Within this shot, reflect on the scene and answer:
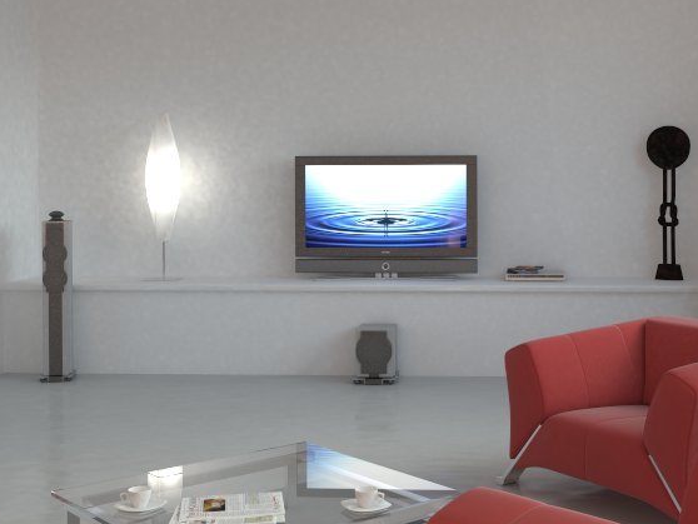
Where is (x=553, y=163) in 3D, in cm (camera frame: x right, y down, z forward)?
(154, -74, 825)

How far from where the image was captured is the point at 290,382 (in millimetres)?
7810

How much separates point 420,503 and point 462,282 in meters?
4.19

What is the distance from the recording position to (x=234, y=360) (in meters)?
8.13

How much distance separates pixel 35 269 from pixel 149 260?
878 mm

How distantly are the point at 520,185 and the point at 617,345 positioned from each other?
3294mm

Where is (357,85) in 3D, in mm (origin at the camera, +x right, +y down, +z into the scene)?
(61, -1346, 8440)

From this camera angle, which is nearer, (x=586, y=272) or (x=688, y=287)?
(x=688, y=287)

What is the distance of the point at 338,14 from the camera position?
841 cm

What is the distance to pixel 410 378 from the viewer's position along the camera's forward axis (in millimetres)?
7848

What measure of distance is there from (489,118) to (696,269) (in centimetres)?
193

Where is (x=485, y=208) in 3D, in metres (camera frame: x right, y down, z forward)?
(1.04, -0.41, 8.36)

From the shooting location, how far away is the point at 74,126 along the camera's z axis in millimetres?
8812

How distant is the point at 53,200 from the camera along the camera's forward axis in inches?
350

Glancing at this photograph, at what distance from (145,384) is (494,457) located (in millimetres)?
3041

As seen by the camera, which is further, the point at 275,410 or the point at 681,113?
the point at 681,113

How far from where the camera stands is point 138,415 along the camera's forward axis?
22.5 feet

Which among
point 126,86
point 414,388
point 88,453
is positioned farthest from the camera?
point 126,86

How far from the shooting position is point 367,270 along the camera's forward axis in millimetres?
8296

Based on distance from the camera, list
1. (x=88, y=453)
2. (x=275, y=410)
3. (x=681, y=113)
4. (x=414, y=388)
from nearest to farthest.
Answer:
1. (x=88, y=453)
2. (x=275, y=410)
3. (x=414, y=388)
4. (x=681, y=113)

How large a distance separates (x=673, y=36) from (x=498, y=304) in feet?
7.93

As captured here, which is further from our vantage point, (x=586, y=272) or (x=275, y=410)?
(x=586, y=272)

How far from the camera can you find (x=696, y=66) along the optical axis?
26.3 ft
